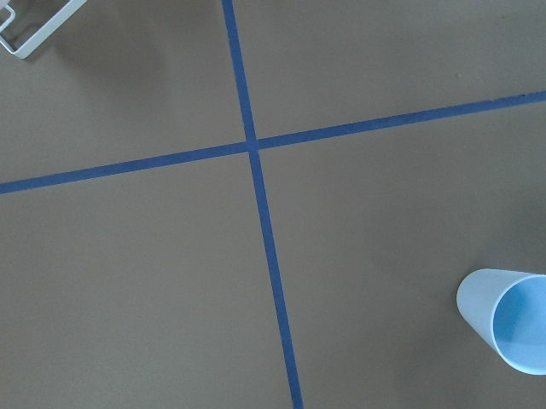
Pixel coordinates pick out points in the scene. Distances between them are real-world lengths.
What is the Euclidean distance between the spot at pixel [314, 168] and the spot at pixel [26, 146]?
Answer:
28.0 cm
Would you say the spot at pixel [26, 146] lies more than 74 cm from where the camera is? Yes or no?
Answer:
no
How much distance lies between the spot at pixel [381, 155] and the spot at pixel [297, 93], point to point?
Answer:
10.1 cm
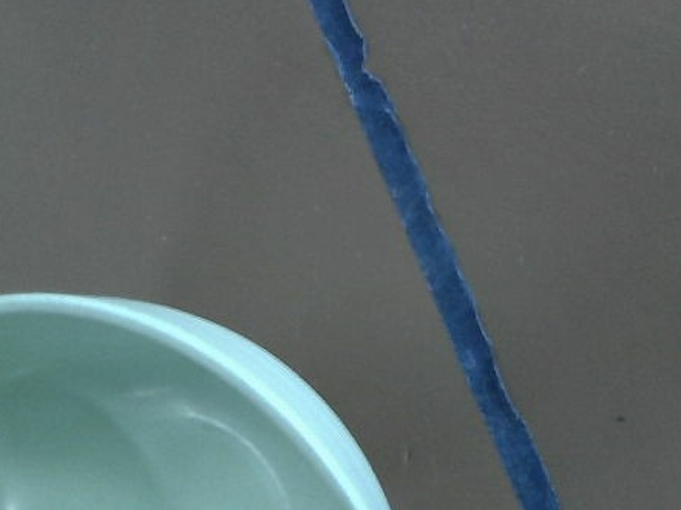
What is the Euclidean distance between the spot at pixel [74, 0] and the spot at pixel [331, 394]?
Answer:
13.7 cm
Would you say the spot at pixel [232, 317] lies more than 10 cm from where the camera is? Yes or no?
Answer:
yes
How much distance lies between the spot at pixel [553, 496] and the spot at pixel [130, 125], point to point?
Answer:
15.6 cm
